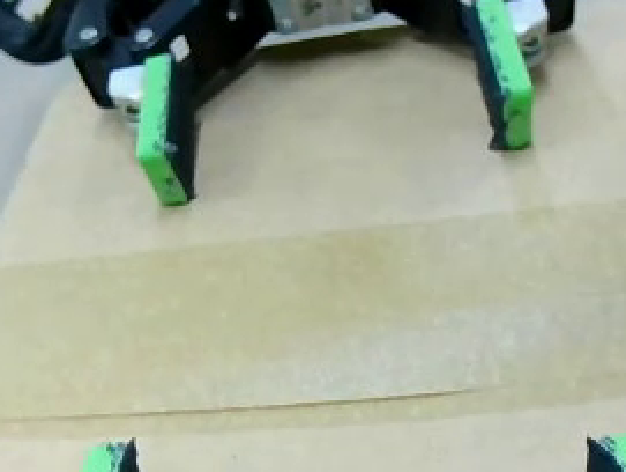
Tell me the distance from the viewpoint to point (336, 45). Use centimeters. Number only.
26.4
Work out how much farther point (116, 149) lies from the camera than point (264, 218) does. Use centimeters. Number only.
3.7
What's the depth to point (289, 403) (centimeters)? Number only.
15.8
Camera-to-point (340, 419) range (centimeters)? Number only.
15.3
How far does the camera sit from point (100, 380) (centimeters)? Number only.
17.1
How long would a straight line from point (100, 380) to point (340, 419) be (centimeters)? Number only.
5.3
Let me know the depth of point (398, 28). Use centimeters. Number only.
26.3
